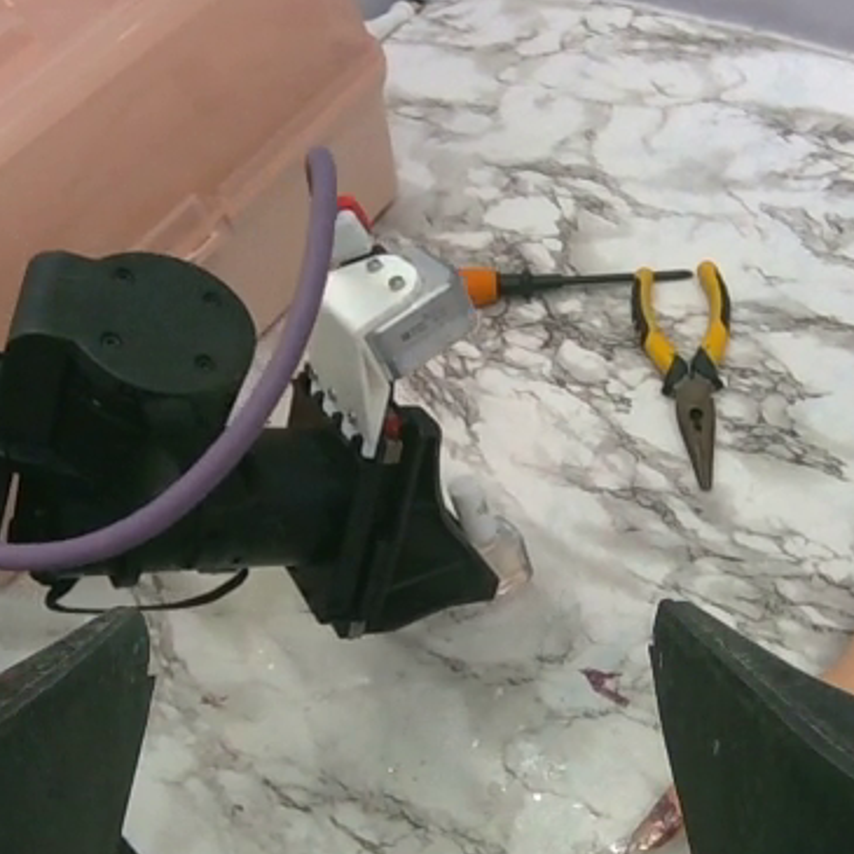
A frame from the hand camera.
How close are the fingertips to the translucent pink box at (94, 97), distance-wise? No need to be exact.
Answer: 42 cm
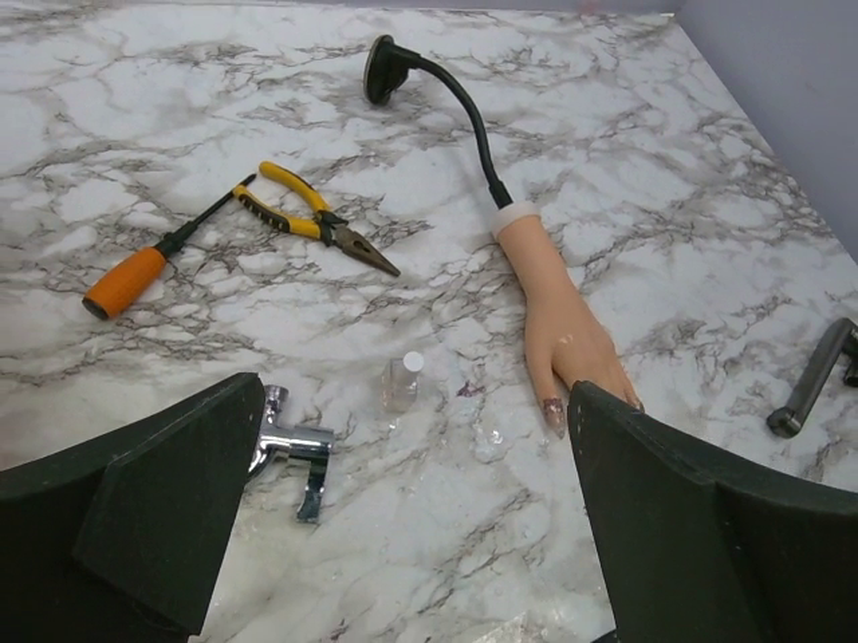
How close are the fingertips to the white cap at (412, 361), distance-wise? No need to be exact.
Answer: 22 cm
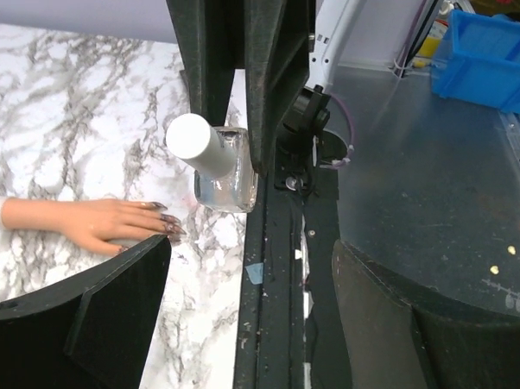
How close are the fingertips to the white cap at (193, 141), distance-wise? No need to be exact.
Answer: 6 cm
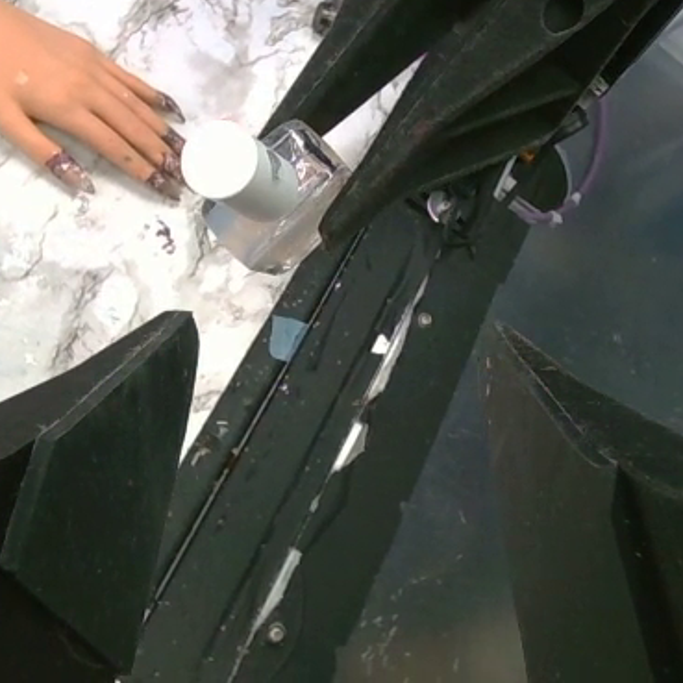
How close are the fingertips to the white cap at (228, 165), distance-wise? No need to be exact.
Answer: 4 cm
